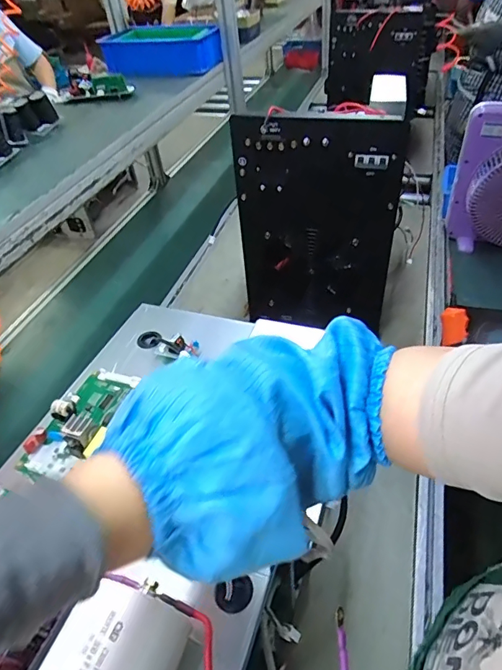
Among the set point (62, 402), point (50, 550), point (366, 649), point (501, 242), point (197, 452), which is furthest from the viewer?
point (501, 242)

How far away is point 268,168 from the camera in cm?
75.1

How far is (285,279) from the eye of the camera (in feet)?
3.032

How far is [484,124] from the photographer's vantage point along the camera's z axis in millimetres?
945

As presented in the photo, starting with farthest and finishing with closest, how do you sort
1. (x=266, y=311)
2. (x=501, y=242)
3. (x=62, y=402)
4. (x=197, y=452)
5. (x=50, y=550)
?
(x=501, y=242) → (x=266, y=311) → (x=62, y=402) → (x=197, y=452) → (x=50, y=550)

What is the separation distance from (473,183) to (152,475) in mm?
1087

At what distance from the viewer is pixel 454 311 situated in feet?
2.783

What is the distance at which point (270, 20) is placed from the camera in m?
1.606

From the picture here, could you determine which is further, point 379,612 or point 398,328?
point 398,328

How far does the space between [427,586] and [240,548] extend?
564 mm

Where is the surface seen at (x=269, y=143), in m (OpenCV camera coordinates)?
(0.031, -0.306, 0.722)

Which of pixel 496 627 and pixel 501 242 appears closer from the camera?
pixel 496 627

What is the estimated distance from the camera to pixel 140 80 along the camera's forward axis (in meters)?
1.071

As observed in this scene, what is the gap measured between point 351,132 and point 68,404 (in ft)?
1.824

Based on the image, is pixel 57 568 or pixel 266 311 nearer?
pixel 57 568

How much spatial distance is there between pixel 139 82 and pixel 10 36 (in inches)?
36.56

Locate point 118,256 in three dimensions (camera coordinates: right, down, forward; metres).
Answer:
(-0.401, -0.237, 1.406)

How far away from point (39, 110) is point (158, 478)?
97.2 centimetres

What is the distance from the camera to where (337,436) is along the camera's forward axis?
246 mm

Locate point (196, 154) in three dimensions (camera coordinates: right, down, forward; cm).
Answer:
(-19.2, -65.0, 164.0)

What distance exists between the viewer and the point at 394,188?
730 mm

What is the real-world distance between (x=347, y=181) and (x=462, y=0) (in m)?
1.054

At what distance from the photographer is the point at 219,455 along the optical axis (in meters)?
0.205
